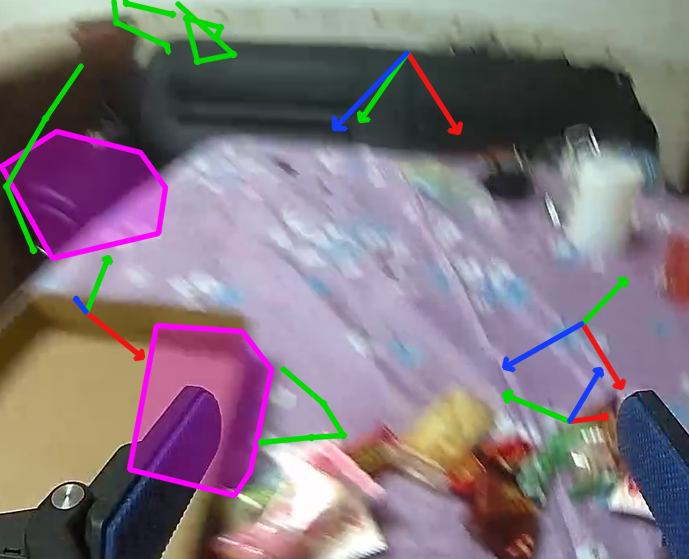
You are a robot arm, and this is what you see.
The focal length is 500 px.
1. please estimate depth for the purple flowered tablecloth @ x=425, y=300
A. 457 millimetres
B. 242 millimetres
A.
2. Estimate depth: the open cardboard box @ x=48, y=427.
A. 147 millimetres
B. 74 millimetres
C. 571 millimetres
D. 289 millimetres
D.
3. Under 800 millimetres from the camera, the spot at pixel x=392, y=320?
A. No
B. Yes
B.
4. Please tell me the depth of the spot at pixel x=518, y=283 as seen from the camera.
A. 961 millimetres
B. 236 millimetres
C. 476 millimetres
C.
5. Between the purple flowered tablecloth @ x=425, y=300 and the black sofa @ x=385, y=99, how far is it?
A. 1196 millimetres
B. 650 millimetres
A.
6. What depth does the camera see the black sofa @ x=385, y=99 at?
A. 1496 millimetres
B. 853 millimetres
A.
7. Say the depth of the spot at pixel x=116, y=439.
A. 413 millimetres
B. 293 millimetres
B.
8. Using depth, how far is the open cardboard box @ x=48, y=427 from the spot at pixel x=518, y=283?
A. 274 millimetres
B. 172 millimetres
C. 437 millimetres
C.
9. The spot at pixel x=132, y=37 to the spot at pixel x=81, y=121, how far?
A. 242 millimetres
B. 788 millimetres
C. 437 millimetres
C.
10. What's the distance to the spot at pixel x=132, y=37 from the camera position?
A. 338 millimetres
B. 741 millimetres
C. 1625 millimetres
C.
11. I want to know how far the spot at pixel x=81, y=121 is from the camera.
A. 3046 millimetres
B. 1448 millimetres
B.
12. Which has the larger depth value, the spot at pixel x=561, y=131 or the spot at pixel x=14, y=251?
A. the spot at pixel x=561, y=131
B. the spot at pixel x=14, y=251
A.
